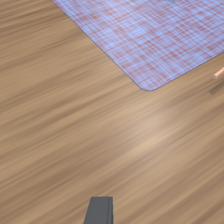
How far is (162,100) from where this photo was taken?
7.14 inches

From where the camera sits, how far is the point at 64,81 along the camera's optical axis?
0.646ft

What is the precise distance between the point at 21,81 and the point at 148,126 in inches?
4.35

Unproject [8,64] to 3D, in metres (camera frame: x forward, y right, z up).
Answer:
(0.212, -0.089, 0.040)

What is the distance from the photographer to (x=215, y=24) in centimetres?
23.8

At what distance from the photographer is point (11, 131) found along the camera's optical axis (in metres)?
0.168

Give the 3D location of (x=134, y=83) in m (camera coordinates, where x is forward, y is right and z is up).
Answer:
(0.193, 0.019, 0.023)

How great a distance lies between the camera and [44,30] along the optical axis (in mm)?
241

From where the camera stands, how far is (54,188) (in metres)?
0.141

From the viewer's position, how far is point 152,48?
0.218 meters

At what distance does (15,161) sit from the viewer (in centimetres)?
15.3

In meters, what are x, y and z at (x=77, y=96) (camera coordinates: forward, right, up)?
(0.186, -0.027, 0.011)

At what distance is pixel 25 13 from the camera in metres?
0.260

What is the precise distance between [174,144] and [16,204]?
4.19 inches
